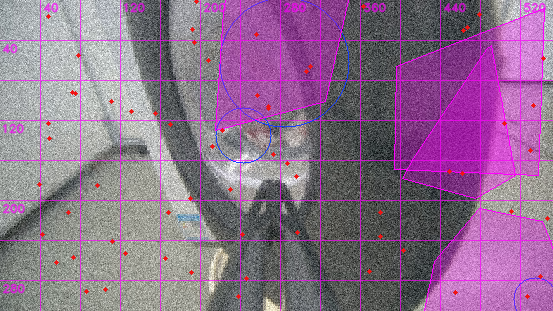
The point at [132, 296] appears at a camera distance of 0.456 meters.
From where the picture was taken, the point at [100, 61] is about 0.913 meters away.
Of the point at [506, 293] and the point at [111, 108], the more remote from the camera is the point at [111, 108].
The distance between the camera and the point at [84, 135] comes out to 0.948 meters.
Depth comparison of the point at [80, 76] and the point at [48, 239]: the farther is the point at [80, 76].
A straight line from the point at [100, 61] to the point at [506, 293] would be 1.621 meters long.
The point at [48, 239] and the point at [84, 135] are 0.581 meters apart.
